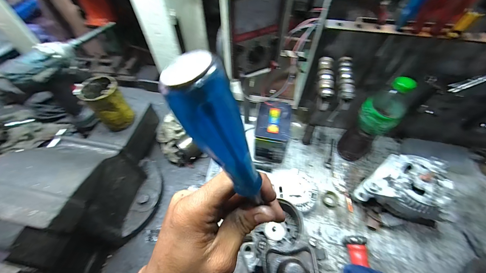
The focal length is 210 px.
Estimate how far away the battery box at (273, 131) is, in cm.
59.9
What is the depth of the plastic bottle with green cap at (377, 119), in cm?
52.8
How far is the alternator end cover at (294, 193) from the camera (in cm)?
55.5
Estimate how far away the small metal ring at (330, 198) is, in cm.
55.1
